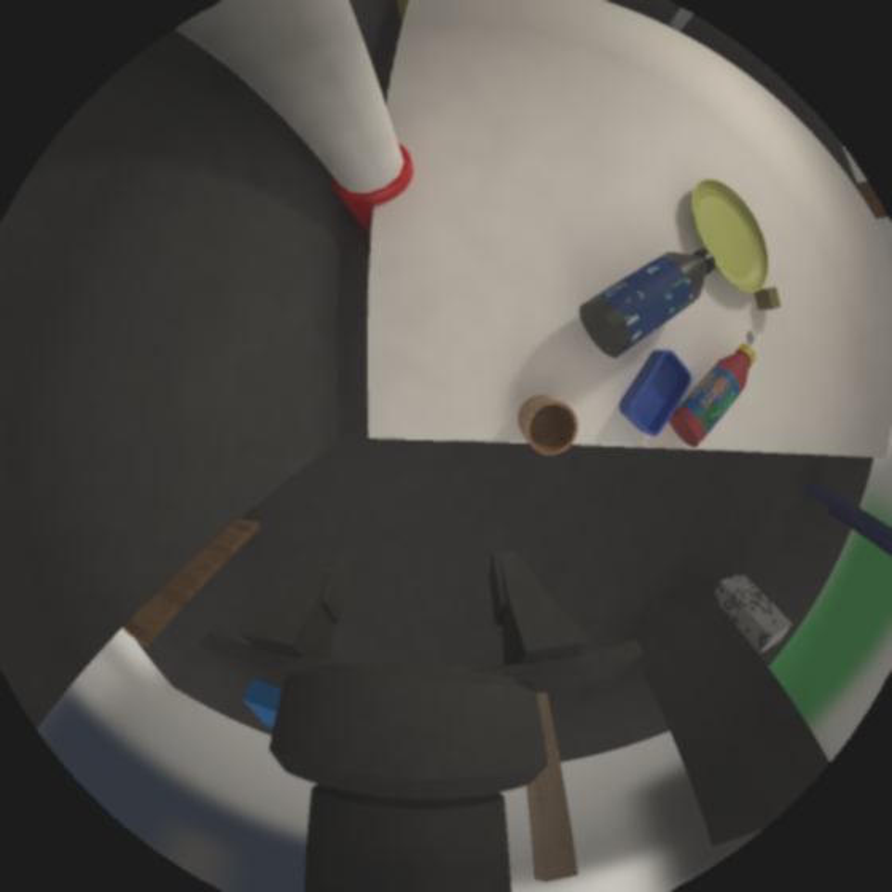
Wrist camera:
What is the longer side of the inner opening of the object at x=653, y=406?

85 mm

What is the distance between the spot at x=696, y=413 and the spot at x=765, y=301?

242 mm

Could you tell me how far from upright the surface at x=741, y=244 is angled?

90 degrees

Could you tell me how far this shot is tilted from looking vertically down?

16 degrees

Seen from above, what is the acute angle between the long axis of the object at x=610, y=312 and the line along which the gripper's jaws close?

35 degrees

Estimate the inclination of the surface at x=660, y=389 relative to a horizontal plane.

1 degree

